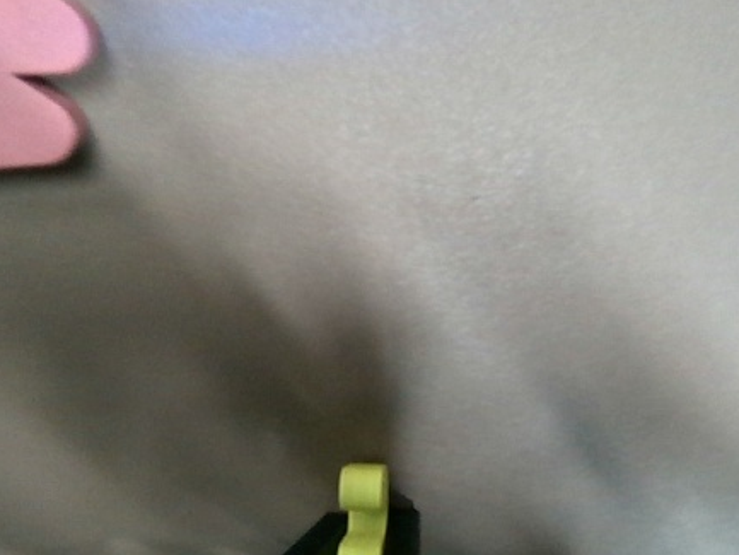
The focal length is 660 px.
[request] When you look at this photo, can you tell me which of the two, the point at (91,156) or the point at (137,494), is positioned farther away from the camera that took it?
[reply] Probably the point at (137,494).
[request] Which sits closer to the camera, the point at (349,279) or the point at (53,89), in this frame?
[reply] The point at (53,89) sits closer.
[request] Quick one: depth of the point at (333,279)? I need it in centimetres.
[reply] The depth is 12.8 cm.
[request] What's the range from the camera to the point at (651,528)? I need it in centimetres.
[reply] About 16.9 cm.
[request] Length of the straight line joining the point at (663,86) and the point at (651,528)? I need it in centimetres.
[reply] Just about 11.5 cm.
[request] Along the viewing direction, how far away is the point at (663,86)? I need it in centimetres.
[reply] 12.3 cm from the camera.
